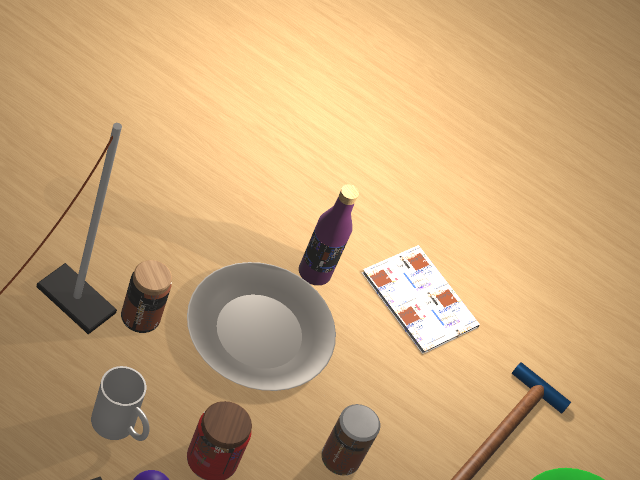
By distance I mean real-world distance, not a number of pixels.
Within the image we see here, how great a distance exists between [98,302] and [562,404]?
0.806 metres

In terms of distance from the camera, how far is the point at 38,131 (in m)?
2.795

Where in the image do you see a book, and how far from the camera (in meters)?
(420, 299), 2.775 meters

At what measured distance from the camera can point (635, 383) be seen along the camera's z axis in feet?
9.189

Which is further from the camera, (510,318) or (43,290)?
(510,318)

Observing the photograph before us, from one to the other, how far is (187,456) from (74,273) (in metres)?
0.375

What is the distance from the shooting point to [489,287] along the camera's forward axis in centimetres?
284.6

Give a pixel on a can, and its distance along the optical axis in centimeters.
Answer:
(350, 439), 244.8 centimeters

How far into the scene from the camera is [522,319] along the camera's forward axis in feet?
9.257

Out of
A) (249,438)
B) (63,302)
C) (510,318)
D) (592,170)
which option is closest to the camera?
(249,438)

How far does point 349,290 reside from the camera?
9.060 feet

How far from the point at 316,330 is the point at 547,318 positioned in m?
0.444

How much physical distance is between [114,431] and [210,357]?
0.221 metres

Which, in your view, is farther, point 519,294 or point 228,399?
point 519,294

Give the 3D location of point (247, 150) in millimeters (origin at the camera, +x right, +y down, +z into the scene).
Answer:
(-133, -164, 2891)

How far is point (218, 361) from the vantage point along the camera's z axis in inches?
101.89

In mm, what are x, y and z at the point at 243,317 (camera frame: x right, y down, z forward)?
(-129, 131, 2666)

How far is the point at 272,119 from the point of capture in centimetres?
295.2

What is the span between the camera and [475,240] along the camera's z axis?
290.3 centimetres
